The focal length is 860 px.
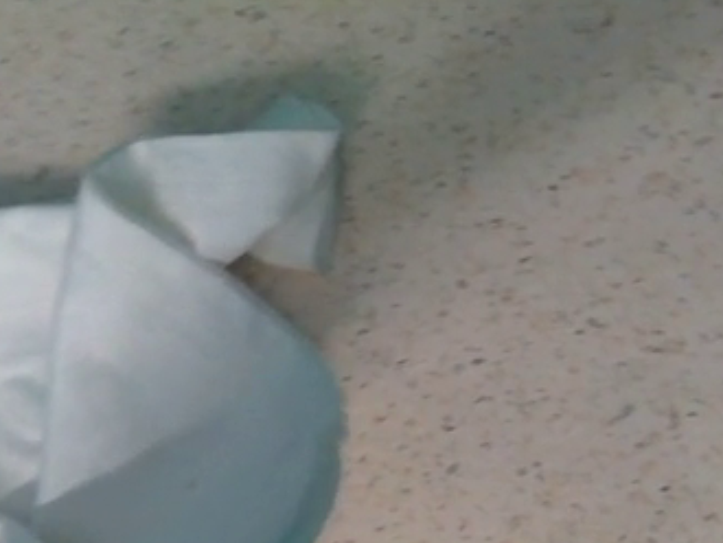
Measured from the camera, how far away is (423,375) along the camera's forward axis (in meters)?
0.274

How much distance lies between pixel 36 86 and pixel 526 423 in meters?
0.222

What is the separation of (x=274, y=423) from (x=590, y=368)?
98 mm

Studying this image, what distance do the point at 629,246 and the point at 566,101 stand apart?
0.157 feet

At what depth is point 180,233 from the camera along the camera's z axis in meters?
0.273

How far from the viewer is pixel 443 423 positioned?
271mm

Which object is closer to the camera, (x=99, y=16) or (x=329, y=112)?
(x=329, y=112)

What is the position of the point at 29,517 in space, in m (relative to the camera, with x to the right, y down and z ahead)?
(-0.122, 0.091, 0.297)

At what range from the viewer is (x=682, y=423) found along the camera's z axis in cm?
25.3

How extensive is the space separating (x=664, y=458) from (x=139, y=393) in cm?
16.5

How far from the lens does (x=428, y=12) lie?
0.954 ft

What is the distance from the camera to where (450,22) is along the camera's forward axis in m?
0.288

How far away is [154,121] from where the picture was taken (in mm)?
313

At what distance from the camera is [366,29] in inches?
11.64

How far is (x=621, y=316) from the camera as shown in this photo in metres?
0.262

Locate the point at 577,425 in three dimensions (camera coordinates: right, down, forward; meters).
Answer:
(0.063, 0.046, 0.260)

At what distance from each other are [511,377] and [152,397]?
0.118m

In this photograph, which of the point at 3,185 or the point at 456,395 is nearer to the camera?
the point at 456,395

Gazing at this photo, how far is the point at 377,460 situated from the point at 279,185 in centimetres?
9.2

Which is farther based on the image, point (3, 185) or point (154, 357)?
point (3, 185)

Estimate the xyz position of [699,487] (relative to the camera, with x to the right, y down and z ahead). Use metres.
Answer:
(0.094, 0.061, 0.250)
